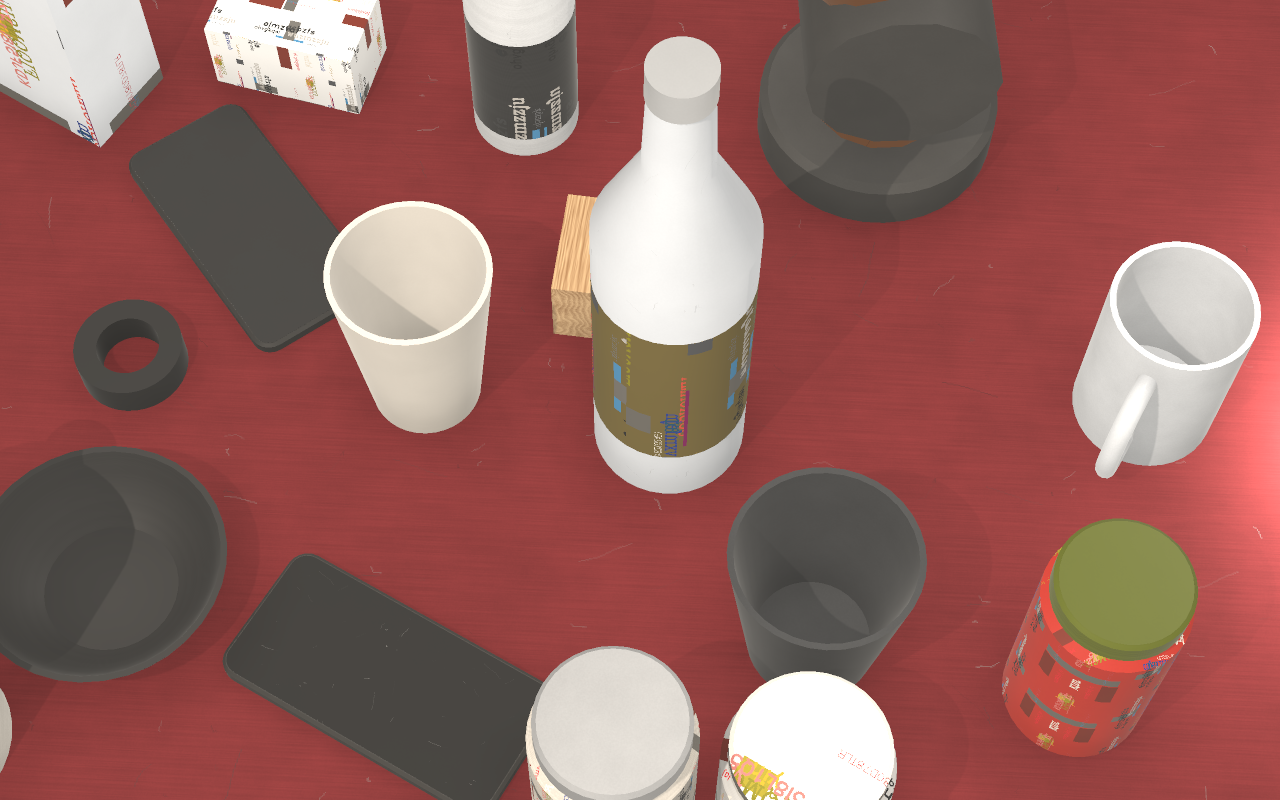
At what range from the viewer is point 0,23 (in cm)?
113.6

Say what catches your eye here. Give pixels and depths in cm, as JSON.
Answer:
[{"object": "jar", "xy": [1099, 636], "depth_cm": 91.7}, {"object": "cup", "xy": [414, 296], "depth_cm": 110.2}]

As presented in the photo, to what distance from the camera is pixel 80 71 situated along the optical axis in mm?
1139

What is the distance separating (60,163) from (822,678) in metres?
0.528

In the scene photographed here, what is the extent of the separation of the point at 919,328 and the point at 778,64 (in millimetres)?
165

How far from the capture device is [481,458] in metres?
1.105

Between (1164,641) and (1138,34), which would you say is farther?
(1138,34)

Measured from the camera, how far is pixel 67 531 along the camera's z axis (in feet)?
3.530

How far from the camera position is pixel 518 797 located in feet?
3.349

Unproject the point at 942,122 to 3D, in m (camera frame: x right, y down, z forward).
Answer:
(0.153, -0.141, 1.108)

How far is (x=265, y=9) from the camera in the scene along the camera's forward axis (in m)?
1.179

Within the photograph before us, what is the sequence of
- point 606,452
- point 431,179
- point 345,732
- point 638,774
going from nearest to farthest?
point 638,774 < point 345,732 < point 606,452 < point 431,179

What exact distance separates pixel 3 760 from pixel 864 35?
1.743ft

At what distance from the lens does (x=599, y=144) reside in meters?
1.196

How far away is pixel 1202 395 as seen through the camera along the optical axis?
1.043 m

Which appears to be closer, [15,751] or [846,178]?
[15,751]

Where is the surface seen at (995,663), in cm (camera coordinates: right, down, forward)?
(17.1, 12.7, 105.4)

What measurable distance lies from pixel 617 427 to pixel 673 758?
0.219 meters
